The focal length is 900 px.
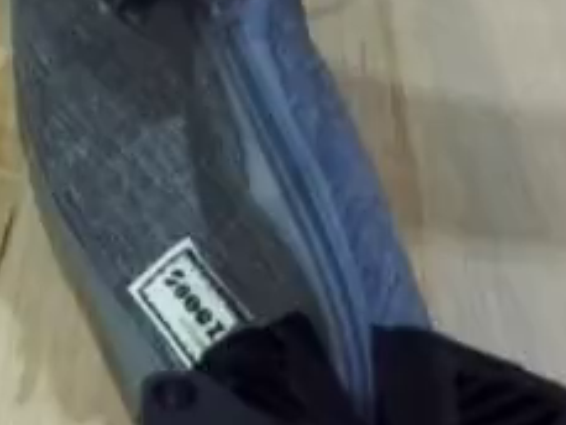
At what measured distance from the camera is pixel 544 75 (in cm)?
37.2

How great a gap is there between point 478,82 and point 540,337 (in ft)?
0.395

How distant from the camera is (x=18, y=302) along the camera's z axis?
0.263m

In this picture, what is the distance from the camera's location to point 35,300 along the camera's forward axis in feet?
0.869

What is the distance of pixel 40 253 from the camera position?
279mm

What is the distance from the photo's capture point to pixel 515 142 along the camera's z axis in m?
0.342

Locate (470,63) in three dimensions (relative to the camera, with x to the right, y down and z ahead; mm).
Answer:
(71, -57, 373)

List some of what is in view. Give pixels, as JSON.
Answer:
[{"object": "bag", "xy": [191, 189]}, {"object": "small white label", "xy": [184, 302]}]

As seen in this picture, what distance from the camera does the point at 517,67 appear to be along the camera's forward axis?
1.226ft

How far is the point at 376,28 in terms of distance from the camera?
15.11 inches

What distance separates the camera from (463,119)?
0.348m

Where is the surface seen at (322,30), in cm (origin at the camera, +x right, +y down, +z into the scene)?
(1.5, -7.3, 37.8)
